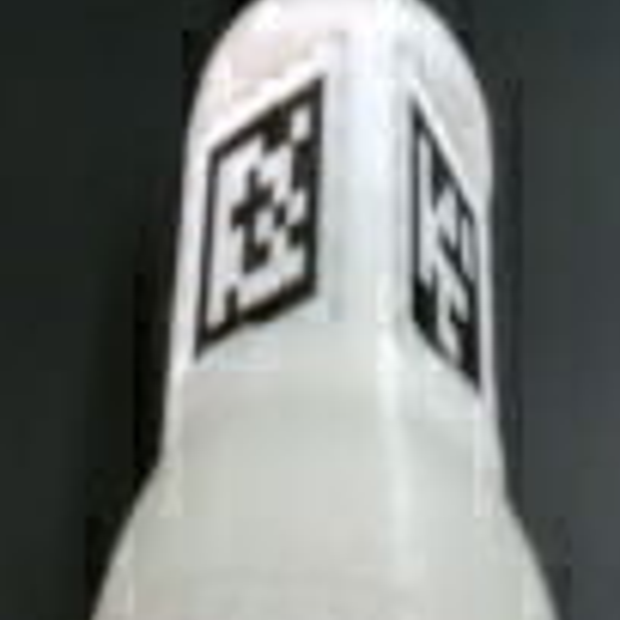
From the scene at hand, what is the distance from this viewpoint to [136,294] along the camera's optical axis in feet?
0.544

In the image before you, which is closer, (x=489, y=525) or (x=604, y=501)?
(x=489, y=525)

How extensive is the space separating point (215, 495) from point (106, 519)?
0.182 ft

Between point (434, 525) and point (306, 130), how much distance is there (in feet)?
0.125

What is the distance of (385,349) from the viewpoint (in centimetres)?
11.6

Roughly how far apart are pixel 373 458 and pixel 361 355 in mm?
10

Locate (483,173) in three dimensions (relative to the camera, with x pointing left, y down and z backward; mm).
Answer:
(-26, -12, -148)

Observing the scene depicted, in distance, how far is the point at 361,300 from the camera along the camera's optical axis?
4.65 inches

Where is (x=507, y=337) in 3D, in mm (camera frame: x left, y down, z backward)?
(-34, 2, -171)

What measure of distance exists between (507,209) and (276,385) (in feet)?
0.249

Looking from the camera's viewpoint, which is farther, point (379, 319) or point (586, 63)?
point (586, 63)

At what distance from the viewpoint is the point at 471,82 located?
0.470 ft

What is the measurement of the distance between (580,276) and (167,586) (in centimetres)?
9.7

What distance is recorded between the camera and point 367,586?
99 mm

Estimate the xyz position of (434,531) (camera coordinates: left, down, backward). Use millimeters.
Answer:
(-13, 13, -105)

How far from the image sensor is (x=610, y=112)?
0.183m

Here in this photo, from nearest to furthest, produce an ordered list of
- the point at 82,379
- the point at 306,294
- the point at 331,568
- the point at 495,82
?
1. the point at 331,568
2. the point at 306,294
3. the point at 82,379
4. the point at 495,82

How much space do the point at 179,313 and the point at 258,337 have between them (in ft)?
0.058

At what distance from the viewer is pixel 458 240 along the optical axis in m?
0.138

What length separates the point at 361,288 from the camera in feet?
0.389

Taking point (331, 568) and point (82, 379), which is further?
point (82, 379)

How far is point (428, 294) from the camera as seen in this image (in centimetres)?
12.7

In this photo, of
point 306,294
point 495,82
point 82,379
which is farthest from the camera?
point 495,82
